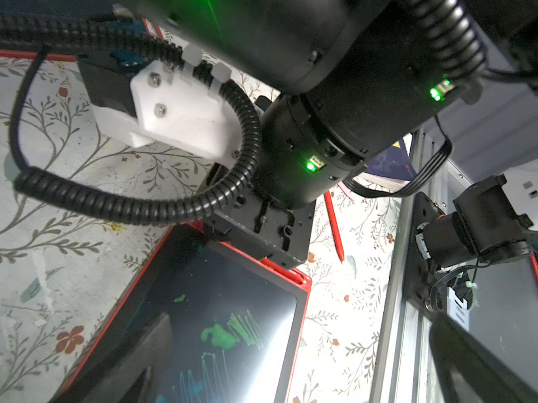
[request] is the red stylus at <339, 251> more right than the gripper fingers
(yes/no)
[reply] yes
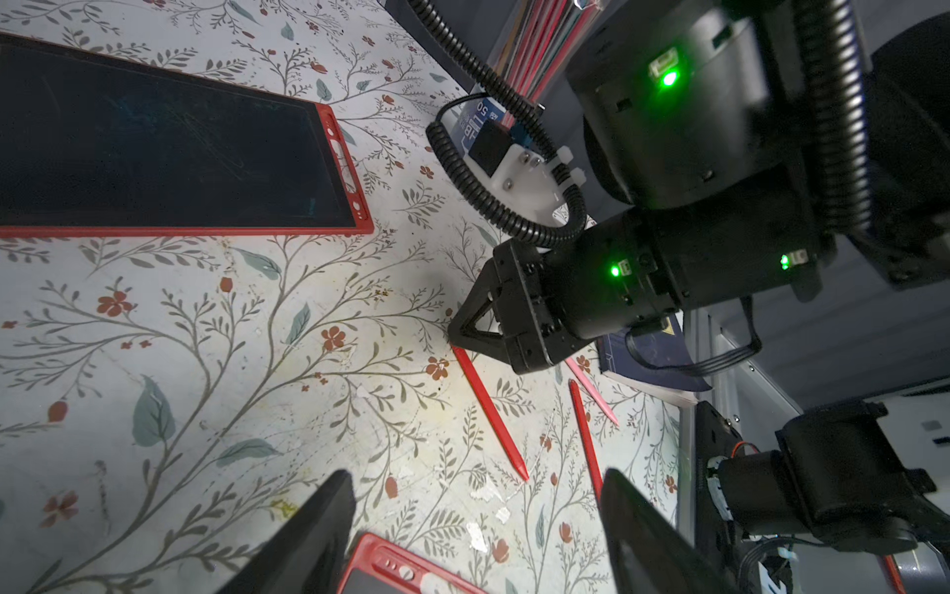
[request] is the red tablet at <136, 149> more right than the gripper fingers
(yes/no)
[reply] no
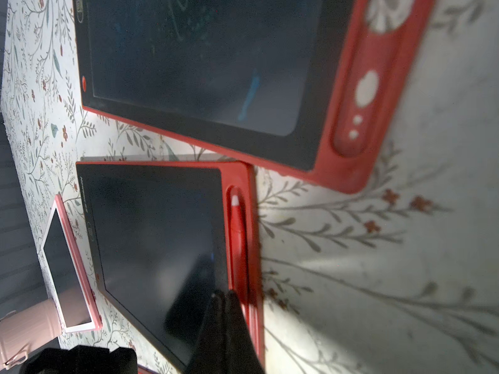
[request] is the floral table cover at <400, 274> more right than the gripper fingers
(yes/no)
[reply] yes
